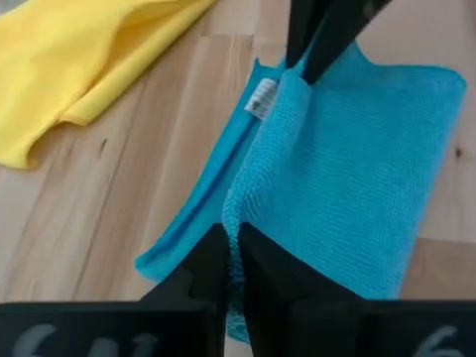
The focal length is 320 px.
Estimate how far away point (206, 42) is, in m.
0.251
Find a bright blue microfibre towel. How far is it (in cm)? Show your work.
Position in the image: (320, 173)
Edge pixels: (223, 132), (413, 246)
Apparent size = √((413 - 223)² + (246 - 132)²) = 222 px
True size ≈ 11.6 cm
Distance from the camera = focal length × true size / apparent size = 320 × 11.6 / 222 = 16.7 cm
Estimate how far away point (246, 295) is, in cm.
8.8
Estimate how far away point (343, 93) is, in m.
0.182
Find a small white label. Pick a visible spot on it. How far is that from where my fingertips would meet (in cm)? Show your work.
Where the fingertips would meet: at (229, 238), depth ≈ 11.0 cm
Small white label: at (263, 97), depth ≈ 18.8 cm
Forward = object depth - fingertip depth = 18.8 - 11.0 = 7.8 cm
Right of the fingertips ≈ 2.7 cm
Down from the fingertips ≈ -6.9 cm
Straight-line distance = √(forward² + right² + down²) = √(7.8² + 2.7² + (-6.9)²) = 10.8 cm
